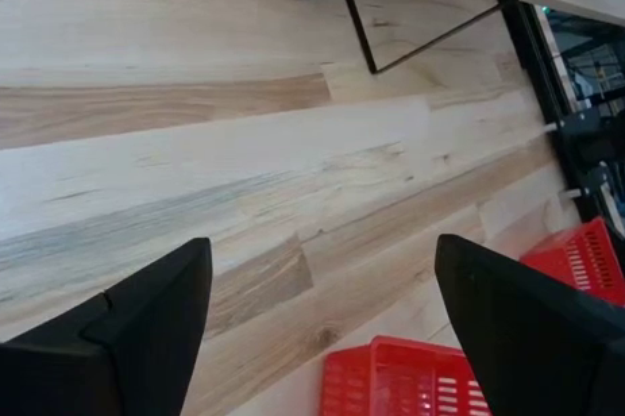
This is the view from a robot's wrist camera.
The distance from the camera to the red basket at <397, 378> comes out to 34.7 centimetres.
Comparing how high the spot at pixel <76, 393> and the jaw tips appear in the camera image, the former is lower.
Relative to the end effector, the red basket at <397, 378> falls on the right.
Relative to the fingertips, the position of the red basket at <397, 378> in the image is lower.
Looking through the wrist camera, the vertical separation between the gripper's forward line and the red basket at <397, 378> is 21.2 centimetres down.
